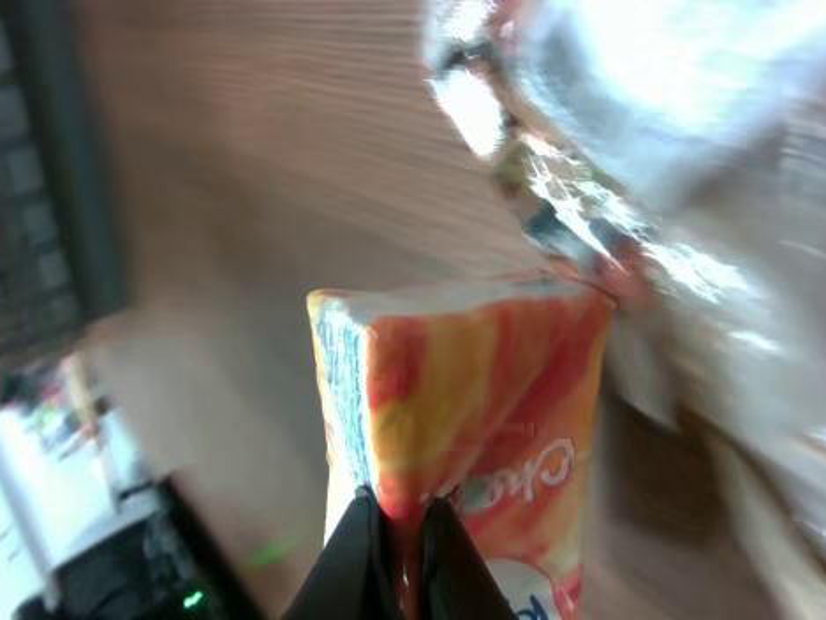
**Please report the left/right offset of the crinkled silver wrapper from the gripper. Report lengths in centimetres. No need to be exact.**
5 cm right

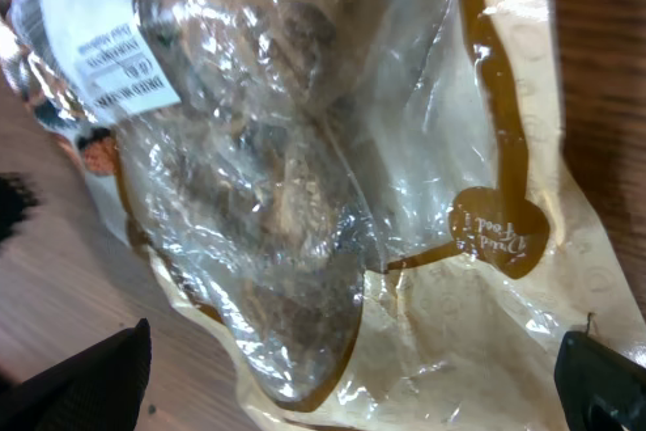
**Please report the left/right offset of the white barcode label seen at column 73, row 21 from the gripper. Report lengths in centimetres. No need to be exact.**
6 cm left

